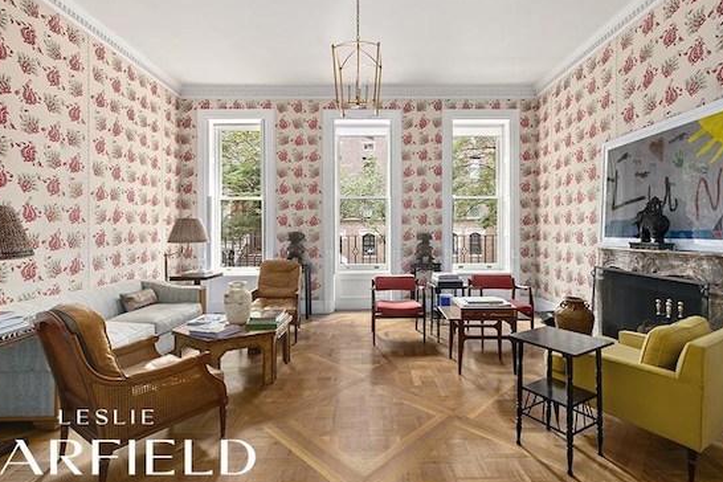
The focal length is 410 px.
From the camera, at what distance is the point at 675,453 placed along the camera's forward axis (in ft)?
8.42

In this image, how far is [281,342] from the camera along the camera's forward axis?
4798mm

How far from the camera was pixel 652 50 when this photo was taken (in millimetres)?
4047

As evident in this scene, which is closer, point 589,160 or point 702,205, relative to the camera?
point 702,205

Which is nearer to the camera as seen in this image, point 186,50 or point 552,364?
point 552,364

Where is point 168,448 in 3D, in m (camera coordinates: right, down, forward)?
(-1.22, 1.30, 2.54)

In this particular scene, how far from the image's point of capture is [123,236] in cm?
488

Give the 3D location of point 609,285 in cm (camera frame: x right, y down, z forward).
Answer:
(259, 46, 444)

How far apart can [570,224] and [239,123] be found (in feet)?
16.8

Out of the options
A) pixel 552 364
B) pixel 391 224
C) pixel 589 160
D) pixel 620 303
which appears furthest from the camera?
pixel 391 224

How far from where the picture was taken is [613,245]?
14.6 feet

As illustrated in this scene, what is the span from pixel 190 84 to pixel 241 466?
572cm

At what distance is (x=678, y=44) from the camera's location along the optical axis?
372 centimetres

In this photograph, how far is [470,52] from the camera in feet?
17.3

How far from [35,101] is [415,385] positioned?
4192mm

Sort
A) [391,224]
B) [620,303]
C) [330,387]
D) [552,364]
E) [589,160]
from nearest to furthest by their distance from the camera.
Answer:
1. [552,364]
2. [330,387]
3. [620,303]
4. [589,160]
5. [391,224]

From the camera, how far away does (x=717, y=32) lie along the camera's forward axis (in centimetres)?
333

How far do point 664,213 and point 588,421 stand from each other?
201 cm

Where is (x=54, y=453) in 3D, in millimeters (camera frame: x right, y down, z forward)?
(-1886, 1305, 2440)

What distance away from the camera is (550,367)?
285 cm

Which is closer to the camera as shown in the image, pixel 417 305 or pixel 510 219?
pixel 417 305

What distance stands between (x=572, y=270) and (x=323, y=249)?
352cm

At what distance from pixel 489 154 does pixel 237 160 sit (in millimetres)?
4115
